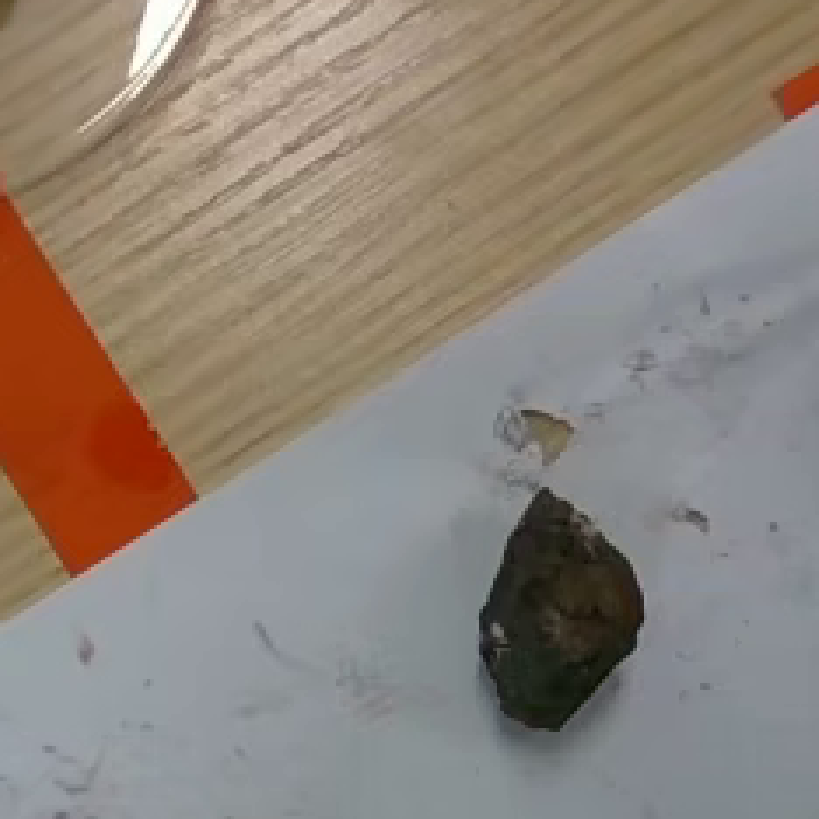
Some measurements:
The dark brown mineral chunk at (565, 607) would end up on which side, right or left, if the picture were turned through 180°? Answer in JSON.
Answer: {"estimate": "left"}
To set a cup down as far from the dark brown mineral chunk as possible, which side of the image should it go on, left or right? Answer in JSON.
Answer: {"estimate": "left"}
